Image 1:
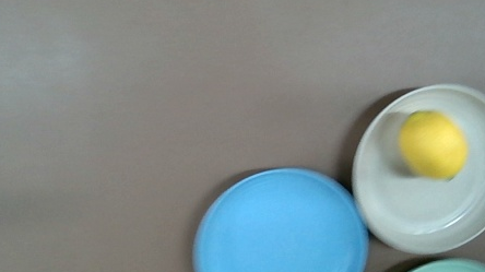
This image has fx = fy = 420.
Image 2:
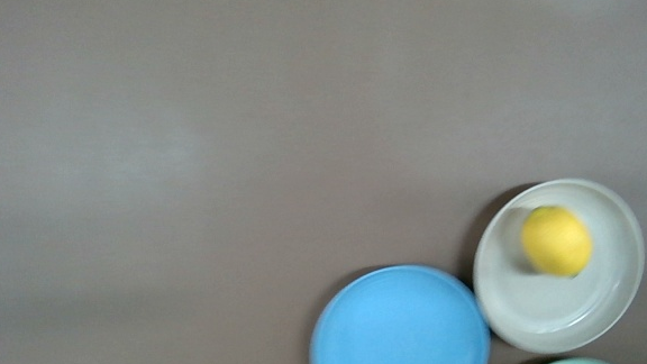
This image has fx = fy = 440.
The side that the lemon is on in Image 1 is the right.
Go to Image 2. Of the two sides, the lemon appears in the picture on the right.
